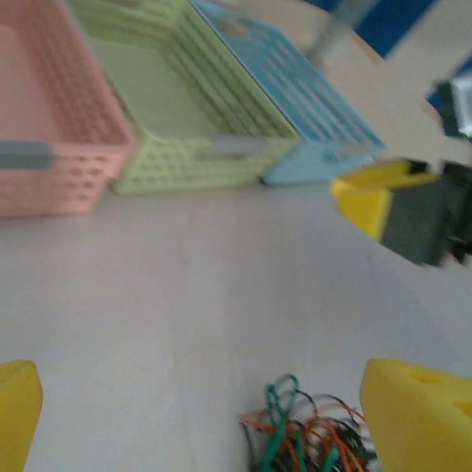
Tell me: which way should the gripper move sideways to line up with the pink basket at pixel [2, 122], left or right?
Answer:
Left
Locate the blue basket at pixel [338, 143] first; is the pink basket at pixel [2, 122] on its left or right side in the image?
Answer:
Left
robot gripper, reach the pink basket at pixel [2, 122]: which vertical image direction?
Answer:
Up
